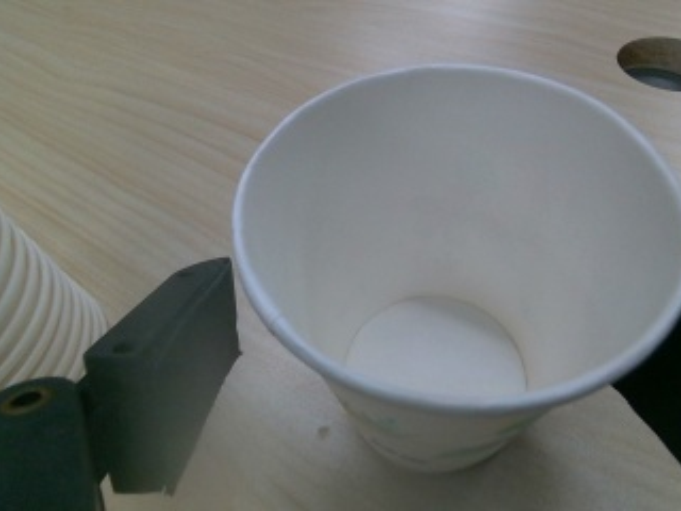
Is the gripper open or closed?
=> Open
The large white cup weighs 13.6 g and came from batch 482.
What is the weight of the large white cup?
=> 13.6 g
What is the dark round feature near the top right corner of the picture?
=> A round hole in the tabletop
From where the camera stands, is point column 41, row 360 or point column 543, row 218 closer?
=> Point column 543, row 218.
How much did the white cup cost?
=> The photo can't tell me what the cup cost.
Which one is more distant from the lens: point column 590, row 182 or the single white paper cup seen at column 464, row 267?
=> The single white paper cup seen at column 464, row 267.
Taking point column 188, row 399 as the closer one, how much farther is point column 384, row 250?
=> 0.036 metres.
